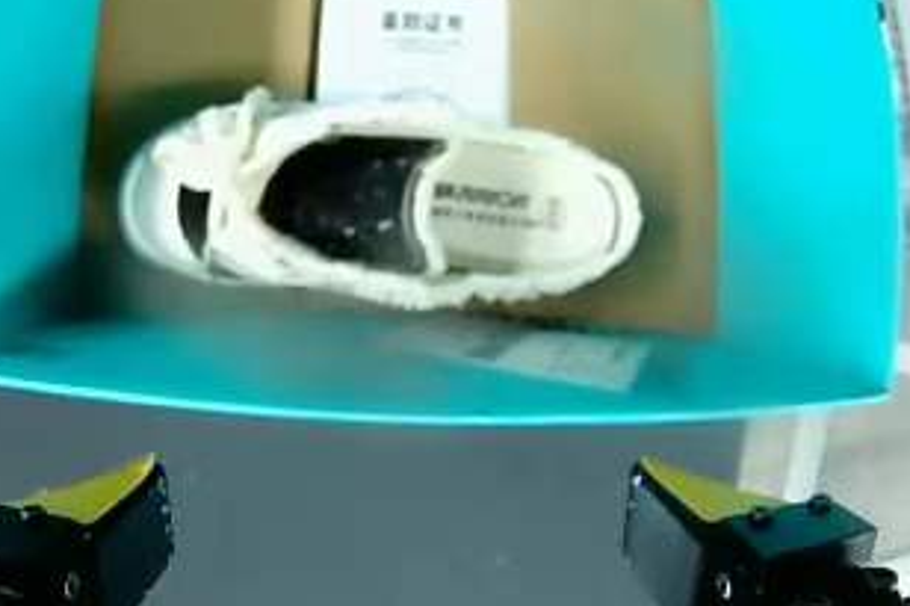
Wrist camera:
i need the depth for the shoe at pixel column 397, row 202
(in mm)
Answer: 257 mm
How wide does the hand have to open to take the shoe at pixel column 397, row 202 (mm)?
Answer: 87 mm
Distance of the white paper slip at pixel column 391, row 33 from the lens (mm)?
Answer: 346 mm
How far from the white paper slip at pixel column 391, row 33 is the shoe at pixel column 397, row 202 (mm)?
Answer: 138 mm
